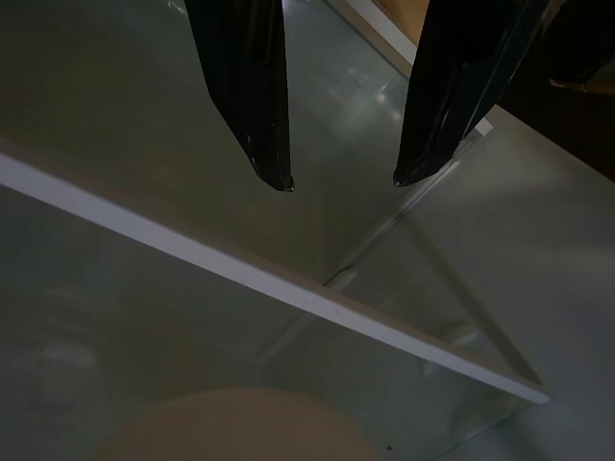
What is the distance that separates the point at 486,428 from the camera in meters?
0.247

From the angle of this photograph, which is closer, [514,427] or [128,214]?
[128,214]

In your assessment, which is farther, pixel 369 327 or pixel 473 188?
pixel 473 188

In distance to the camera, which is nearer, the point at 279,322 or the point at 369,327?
the point at 369,327

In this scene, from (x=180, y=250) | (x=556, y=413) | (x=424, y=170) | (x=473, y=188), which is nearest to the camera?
(x=424, y=170)

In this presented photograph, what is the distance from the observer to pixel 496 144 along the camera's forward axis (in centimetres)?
36.3

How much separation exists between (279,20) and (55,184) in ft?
0.264

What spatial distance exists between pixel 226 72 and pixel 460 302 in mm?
288

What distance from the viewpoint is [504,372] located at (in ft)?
0.700

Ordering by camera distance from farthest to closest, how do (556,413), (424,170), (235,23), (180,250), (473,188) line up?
(473,188), (556,413), (180,250), (424,170), (235,23)

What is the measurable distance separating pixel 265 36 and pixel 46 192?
3.25 inches

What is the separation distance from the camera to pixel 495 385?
213 mm

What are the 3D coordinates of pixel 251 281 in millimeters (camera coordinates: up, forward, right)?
(-16, 140, -21)

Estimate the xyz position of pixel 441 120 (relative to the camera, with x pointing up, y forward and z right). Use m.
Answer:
(0.024, 0.077, 0.027)

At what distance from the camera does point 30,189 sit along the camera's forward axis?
0.349ft

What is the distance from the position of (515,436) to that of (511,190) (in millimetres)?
194

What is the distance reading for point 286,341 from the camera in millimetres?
471

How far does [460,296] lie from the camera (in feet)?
1.022

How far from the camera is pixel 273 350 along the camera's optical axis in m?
0.467

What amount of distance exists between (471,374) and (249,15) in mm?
205

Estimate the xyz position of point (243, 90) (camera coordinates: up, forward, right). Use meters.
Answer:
(0.028, 0.072, -0.012)

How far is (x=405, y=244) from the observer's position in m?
0.399

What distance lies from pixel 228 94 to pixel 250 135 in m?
0.010
